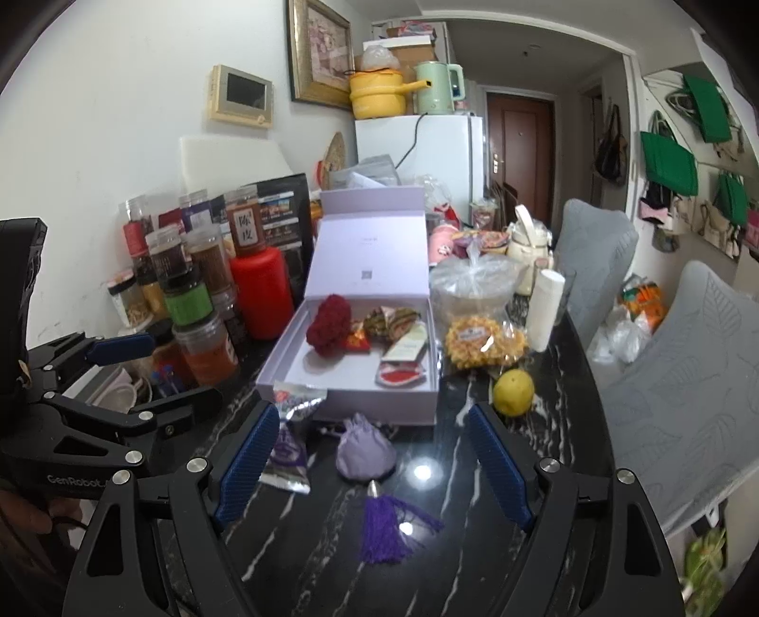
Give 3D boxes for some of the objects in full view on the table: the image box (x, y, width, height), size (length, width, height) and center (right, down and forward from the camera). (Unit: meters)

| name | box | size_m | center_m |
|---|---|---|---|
| purple drawstring pouch | [336, 413, 60, 69] | [0.068, 0.055, 0.034] | [-0.020, 0.154, 0.282] |

